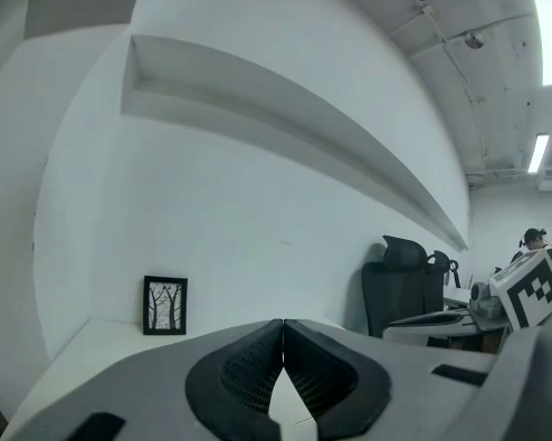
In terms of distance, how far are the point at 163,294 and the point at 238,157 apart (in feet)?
1.402

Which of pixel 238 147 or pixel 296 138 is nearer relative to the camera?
pixel 238 147

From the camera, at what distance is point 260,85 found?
422mm

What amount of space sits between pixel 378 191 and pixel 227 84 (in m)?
0.808

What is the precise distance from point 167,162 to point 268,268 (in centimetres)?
42.2

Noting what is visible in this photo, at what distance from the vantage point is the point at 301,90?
423 mm

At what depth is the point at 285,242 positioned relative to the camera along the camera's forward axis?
1.783 feet

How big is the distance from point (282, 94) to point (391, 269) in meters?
0.814

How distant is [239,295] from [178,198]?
0.324 metres

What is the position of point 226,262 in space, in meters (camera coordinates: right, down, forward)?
(-0.141, 0.119, 0.457)

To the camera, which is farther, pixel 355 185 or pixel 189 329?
pixel 355 185

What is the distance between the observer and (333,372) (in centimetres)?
5.3

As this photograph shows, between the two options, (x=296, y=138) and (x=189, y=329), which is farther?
(x=296, y=138)

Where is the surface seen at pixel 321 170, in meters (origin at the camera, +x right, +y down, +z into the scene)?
(0.171, -0.194, 0.625)

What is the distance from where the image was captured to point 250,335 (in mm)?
77

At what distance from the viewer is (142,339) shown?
11.09 inches

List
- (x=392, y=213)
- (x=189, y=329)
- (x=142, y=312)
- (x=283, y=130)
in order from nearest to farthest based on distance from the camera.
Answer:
1. (x=142, y=312)
2. (x=189, y=329)
3. (x=283, y=130)
4. (x=392, y=213)

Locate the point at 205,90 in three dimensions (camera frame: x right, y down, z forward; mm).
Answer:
(-219, -405, 442)

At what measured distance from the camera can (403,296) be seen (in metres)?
0.664

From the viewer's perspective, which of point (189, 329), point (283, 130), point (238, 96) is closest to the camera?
point (189, 329)

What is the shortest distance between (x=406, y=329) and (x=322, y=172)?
22.93 inches

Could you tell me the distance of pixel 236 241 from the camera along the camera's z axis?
47.4 centimetres

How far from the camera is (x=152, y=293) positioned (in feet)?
1.132
